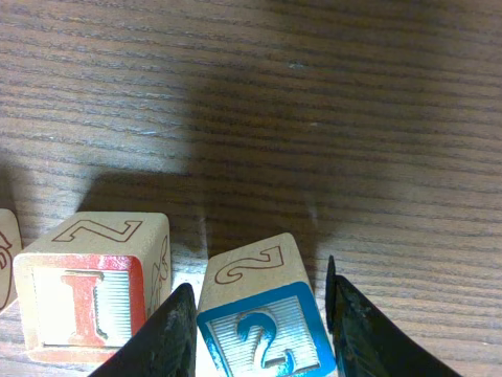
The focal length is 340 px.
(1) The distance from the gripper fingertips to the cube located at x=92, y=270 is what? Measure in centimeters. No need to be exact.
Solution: 4 centimeters
